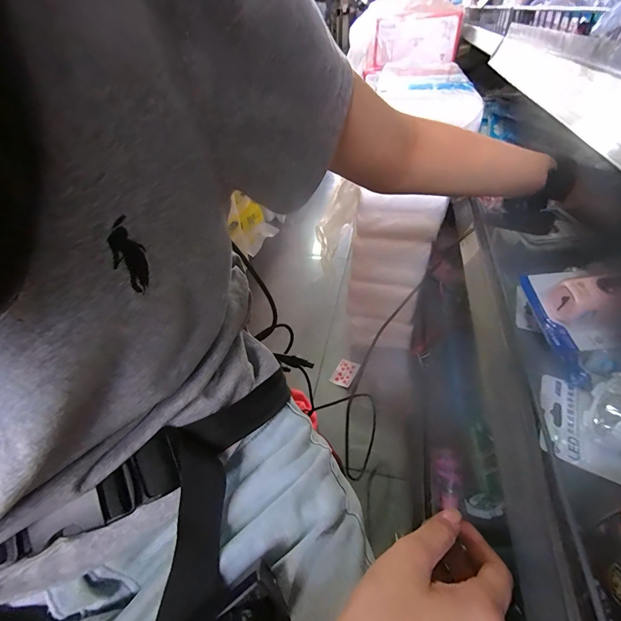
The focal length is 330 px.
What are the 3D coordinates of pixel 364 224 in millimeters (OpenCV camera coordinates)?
(117, -186, 717)

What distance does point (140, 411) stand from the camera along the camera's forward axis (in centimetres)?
18.0

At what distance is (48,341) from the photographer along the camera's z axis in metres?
0.12

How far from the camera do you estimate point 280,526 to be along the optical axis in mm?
230

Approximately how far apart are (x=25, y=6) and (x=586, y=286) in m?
0.42

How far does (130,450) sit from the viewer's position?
0.20 metres

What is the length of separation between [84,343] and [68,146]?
2.71 inches

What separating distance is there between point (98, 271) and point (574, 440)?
38.3cm

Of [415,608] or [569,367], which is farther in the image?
[569,367]

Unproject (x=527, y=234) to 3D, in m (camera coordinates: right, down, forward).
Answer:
(0.284, -0.099, 0.436)

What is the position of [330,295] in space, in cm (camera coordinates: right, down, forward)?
(6.7, -4.9, 108.7)

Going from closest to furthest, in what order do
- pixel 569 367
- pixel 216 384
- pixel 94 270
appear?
pixel 94 270, pixel 216 384, pixel 569 367

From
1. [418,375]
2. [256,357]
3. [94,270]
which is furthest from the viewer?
[418,375]

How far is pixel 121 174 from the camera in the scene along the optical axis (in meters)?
0.12

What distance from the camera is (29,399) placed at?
0.404ft

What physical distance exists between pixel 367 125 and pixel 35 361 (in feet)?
0.83

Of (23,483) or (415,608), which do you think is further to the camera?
(415,608)

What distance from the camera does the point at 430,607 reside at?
0.555 ft

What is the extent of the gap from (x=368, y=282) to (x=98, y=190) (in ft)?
2.38

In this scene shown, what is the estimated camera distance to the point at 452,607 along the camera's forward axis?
0.562ft

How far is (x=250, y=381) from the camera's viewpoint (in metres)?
0.29

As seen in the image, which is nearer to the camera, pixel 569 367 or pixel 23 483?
pixel 23 483

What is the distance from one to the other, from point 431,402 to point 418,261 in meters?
0.31
